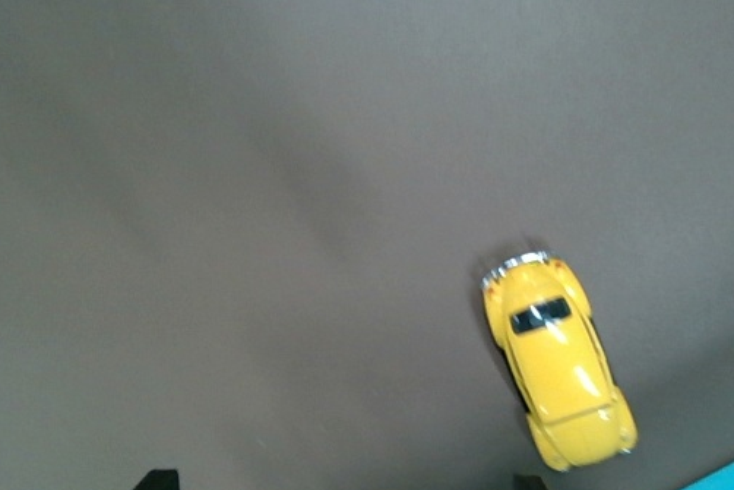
Can you estimate how wide the yellow beetle car actually is?
[A] 9.4 centimetres [B] 4.2 centimetres [C] 2.8 centimetres [D] 6.3 centimetres
[B]
How long is the yellow beetle car physically?
[A] 10.4 centimetres [B] 2.3 centimetres [C] 4.9 centimetres
[A]
